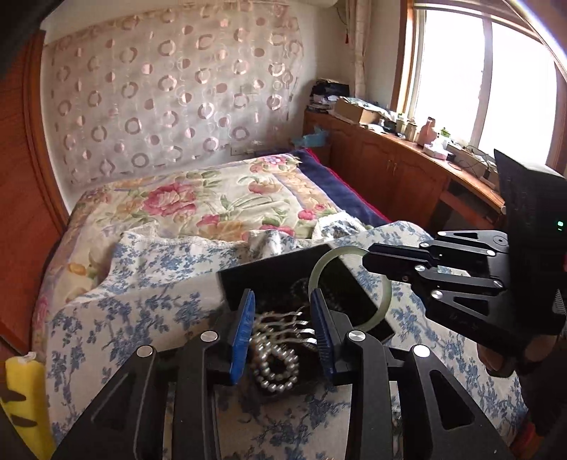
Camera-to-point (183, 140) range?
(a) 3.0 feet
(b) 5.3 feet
(b)
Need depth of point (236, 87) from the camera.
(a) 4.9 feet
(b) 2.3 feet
(a)
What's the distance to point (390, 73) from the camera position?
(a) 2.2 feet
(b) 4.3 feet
(b)
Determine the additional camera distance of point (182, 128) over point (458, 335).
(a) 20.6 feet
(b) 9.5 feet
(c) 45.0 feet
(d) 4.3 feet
(d)
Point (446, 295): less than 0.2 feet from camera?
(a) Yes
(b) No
(b)
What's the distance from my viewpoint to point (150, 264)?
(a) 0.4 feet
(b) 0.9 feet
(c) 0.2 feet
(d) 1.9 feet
(d)
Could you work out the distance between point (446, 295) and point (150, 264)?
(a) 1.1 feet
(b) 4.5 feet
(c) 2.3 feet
(c)
